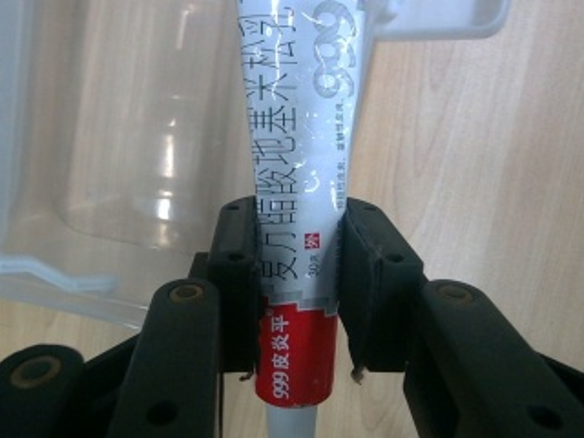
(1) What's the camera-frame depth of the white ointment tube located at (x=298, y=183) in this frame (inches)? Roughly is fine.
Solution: About 3 in.
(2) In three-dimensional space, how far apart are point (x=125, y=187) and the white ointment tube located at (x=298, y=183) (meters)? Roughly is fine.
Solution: 0.21 m
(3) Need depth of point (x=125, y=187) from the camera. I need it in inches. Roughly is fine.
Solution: Its depth is about 10 in.
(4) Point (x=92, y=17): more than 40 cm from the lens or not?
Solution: no
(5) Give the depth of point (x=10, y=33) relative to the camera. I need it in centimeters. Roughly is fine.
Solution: The camera is 25 cm from point (x=10, y=33).
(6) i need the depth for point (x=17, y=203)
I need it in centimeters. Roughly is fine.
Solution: Maybe 26 cm.
